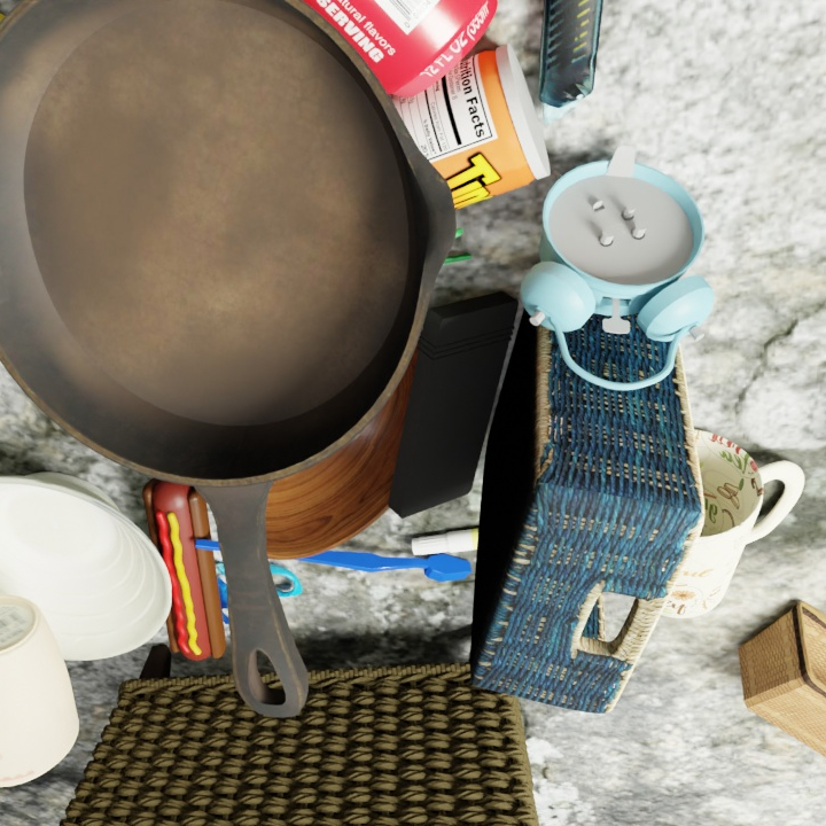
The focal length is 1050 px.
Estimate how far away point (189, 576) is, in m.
0.692
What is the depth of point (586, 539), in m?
0.495
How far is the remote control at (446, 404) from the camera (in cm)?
59.2
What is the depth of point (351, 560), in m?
0.691
